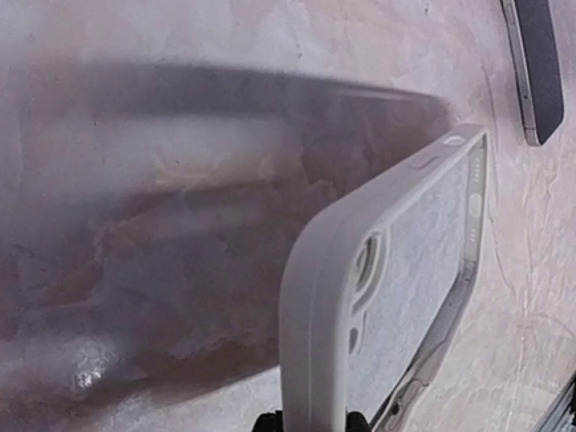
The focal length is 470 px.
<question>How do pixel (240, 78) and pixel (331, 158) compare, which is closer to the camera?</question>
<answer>Pixel (240, 78) is in front.</answer>
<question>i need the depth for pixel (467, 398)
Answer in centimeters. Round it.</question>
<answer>23cm or so.</answer>
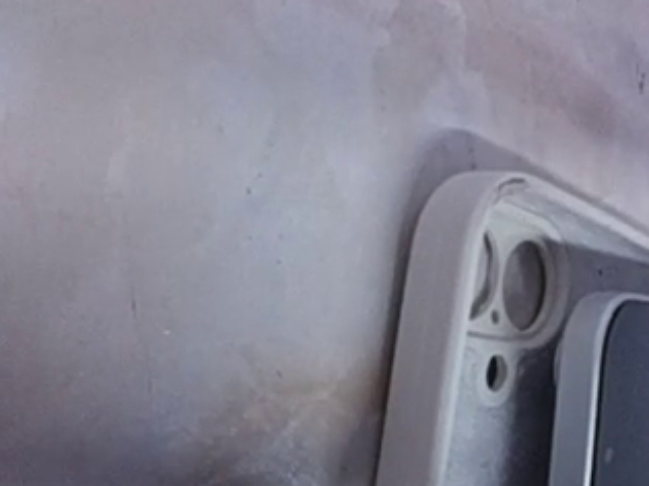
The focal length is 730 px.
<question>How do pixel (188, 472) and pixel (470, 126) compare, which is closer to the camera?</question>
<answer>Pixel (188, 472) is in front.</answer>
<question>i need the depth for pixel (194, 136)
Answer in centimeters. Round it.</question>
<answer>8cm or so.</answer>
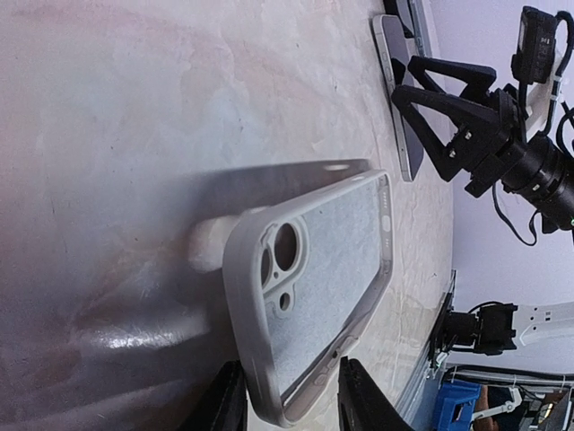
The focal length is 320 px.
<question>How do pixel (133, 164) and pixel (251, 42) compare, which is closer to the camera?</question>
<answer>Pixel (133, 164) is in front.</answer>
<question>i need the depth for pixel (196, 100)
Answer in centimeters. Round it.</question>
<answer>9cm or so.</answer>
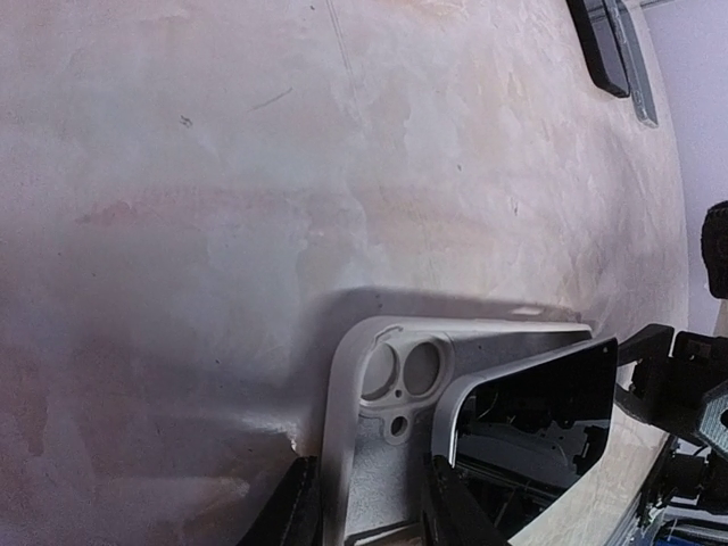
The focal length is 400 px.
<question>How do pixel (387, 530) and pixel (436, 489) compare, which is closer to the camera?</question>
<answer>Pixel (436, 489) is in front.</answer>
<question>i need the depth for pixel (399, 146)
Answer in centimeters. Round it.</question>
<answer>12cm or so.</answer>
